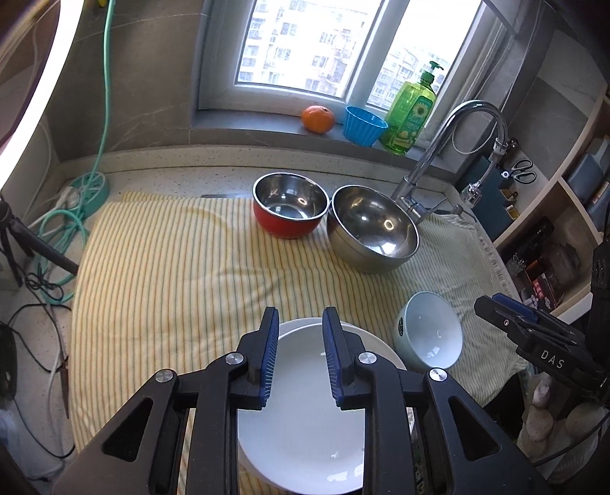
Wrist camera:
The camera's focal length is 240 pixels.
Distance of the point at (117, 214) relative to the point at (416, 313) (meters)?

0.47 metres

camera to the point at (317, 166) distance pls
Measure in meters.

0.53 metres

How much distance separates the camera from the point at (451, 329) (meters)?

0.27 metres

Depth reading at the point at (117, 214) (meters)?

0.29 metres

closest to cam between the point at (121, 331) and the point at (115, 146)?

the point at (121, 331)

